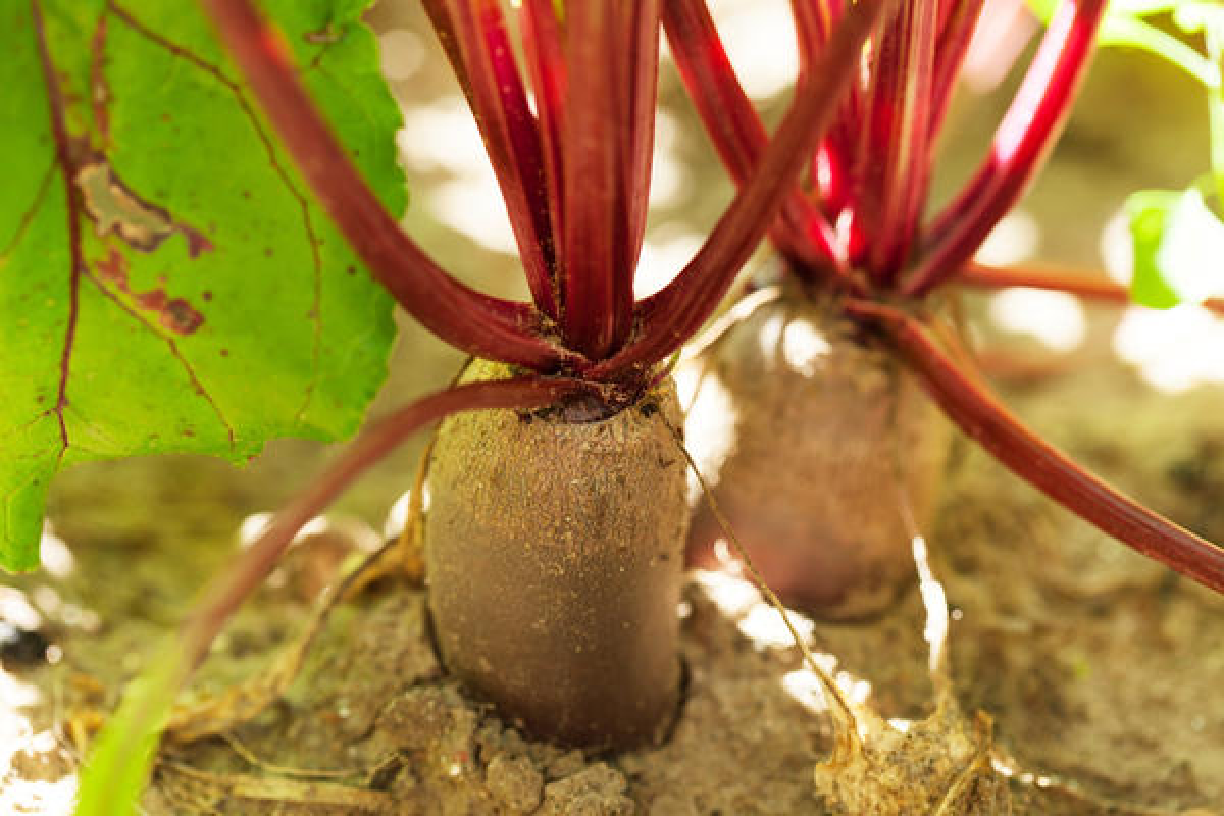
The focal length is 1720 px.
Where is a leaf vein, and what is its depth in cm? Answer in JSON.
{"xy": [172, 351], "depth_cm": 34.4}
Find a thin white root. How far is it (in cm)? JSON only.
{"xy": [827, 684], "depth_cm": 35.9}
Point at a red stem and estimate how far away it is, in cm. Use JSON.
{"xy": [337, 484], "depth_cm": 30.2}
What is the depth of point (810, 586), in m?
0.43
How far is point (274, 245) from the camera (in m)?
0.34
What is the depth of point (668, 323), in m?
0.34
